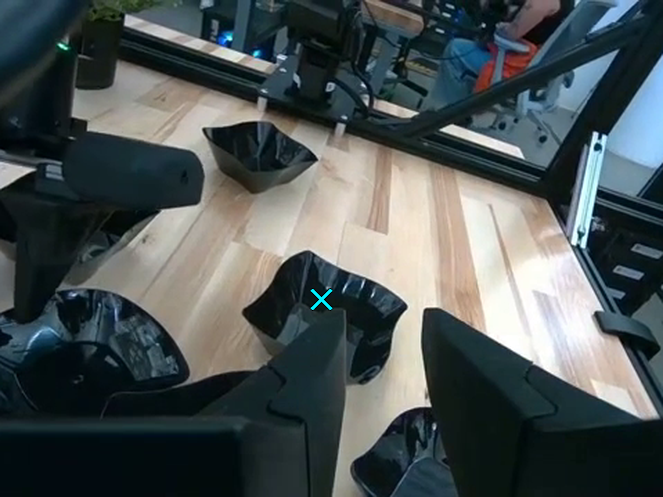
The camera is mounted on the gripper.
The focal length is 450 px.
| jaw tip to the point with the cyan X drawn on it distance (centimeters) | 21.0 |
